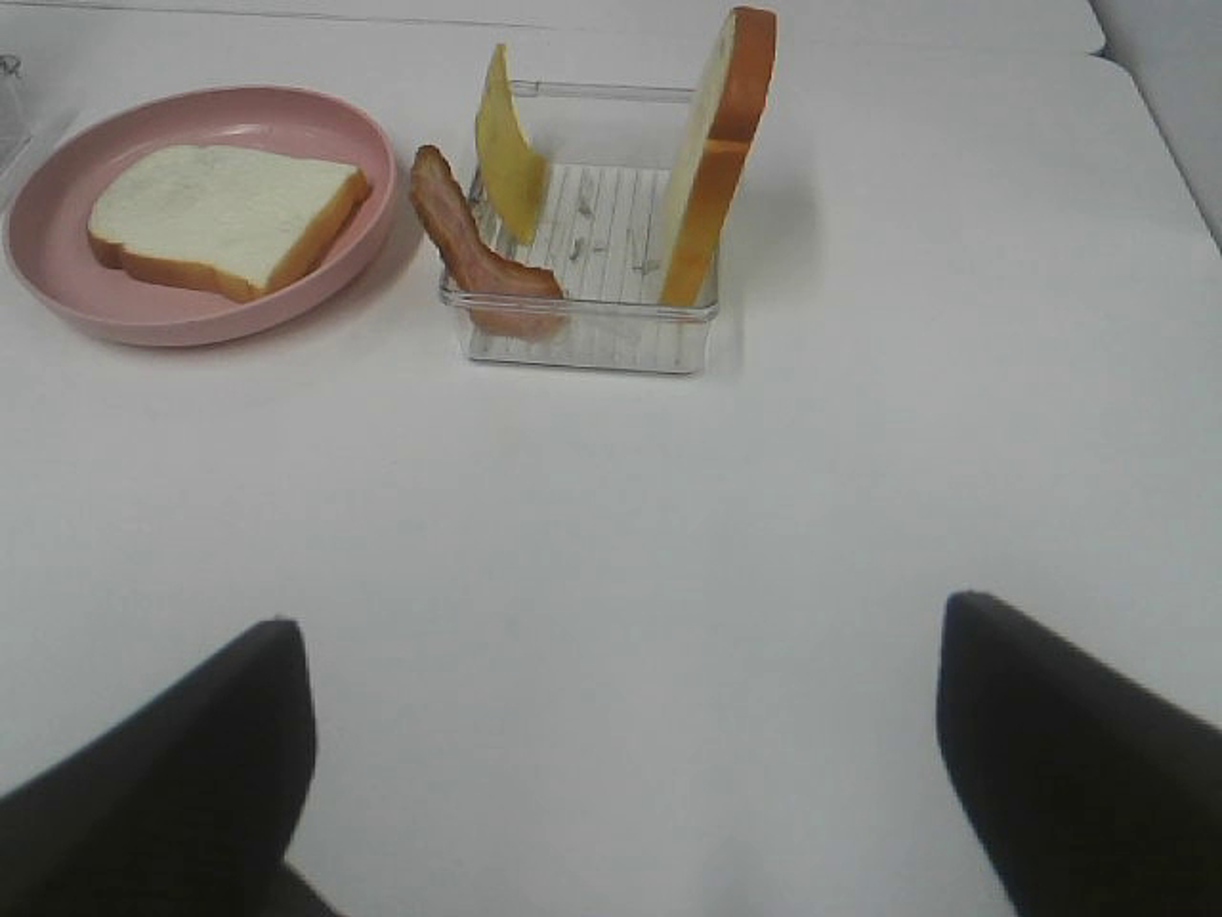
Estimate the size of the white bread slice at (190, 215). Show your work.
Real size ≈ 13.2 cm
Edges: (95, 200), (333, 239)
Size in the image = √((333 - 95)² + (239 - 200)²) = 241 px
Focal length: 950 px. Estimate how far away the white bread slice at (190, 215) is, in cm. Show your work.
Distance from the camera = focal length · real size / size in the image = 950 · 13.2 / 241 = 52.0 cm
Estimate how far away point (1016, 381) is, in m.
0.478
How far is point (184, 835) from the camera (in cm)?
8.7
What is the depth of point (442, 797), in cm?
34.7
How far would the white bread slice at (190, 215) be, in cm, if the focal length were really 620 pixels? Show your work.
Distance from the camera = focal length · real size / size in the image = 620 · 13.2 / 241 = 34.0 cm
